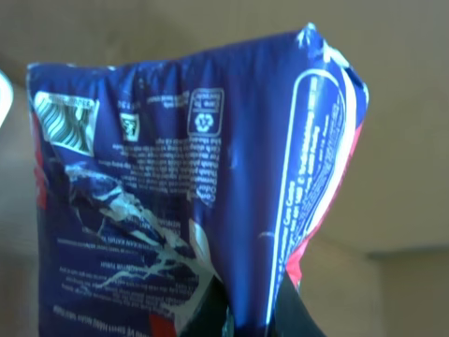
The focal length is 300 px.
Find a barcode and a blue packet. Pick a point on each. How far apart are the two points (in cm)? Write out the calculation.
Barcode: at (65, 112), depth ≈ 9.9 cm
Blue packet: at (195, 145), depth ≈ 8.1 cm
Gap across the image ≈ 4.8 cm
Depth gap = 9.9 − 8.1 = 1.8 cm
Distance = √(gap across the image² + depth gap²) = √(4.8² + 1.8²) = 5.1 cm
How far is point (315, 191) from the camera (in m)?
0.078
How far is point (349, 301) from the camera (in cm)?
60.3
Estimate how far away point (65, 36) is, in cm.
26.6
